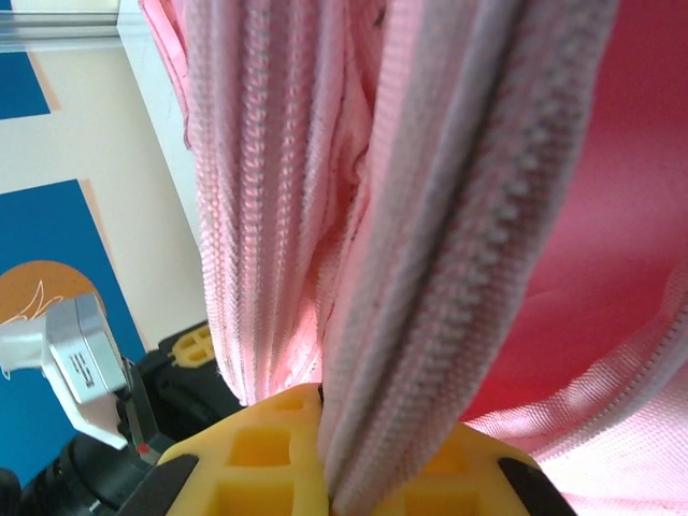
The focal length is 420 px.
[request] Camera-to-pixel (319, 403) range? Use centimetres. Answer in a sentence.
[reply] The depth is 8.3 cm.
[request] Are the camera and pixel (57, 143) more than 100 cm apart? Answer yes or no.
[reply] no
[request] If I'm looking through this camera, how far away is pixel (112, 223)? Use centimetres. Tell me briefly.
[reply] 69.3 cm or so.
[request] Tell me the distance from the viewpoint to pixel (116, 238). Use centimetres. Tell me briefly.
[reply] 69.5 cm or so.
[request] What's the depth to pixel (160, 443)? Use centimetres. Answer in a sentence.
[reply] That's 21.5 cm.
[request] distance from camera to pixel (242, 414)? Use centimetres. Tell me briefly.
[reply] Approximately 7.7 cm.
